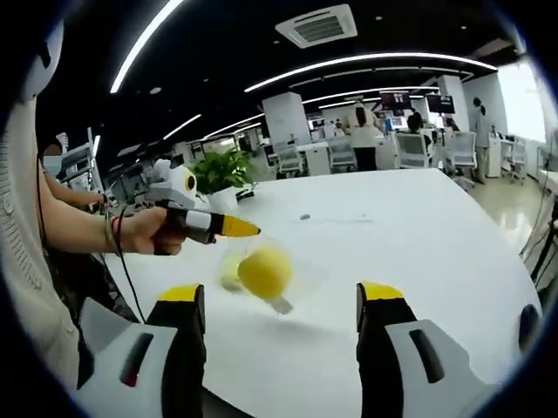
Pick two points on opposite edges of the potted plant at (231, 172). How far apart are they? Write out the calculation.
Physical size ≈ 27.6 cm
Endpoints: (203, 193), (248, 160)
Size in pixels = √((248 - 203)² + (193 - 160)²) = 56 px
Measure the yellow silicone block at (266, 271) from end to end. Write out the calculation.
Physical size ≈ 6.7 cm
Endpoints: (246, 258), (287, 285)
Size in pixels = √((287 - 246)² + (285 - 258)²) = 49 px
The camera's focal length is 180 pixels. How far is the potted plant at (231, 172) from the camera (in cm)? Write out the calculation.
Depth = focal length · physical size / size in pixels = 180 · 27.6 / 56 = 88.7 cm
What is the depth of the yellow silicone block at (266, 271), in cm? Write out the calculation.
Depth = focal length · physical size / size in pixels = 180 · 6.7 / 49 = 24.6 cm
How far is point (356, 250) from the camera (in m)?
0.424
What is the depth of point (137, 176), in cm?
463.8
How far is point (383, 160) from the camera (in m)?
2.627
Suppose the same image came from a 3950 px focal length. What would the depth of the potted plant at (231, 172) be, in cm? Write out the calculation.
Depth = focal length · physical size / size in pixels = 3950 · 27.6 / 56 = 1946.8 cm
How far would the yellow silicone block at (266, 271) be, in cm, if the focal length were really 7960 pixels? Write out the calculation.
Depth = focal length · physical size / size in pixels = 7960 · 6.7 / 49 = 1088.4 cm
